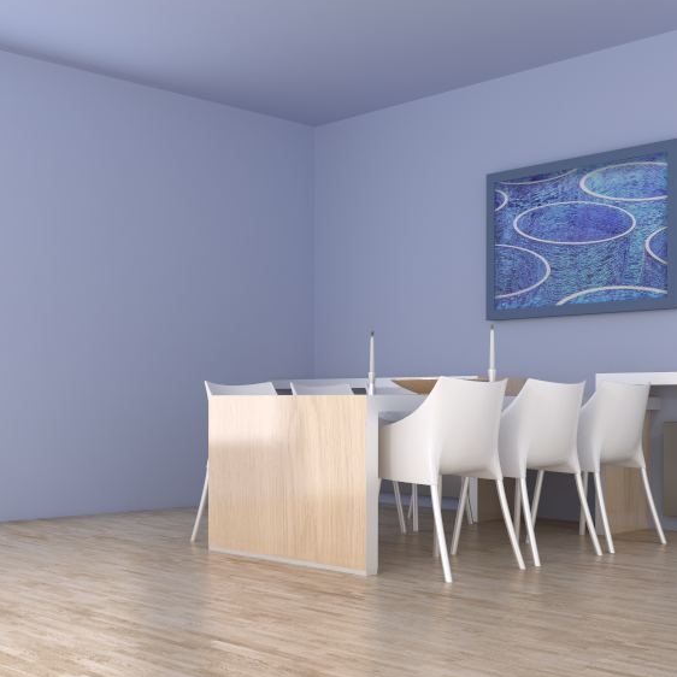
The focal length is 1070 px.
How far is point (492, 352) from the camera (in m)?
4.952
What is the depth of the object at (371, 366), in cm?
553.3
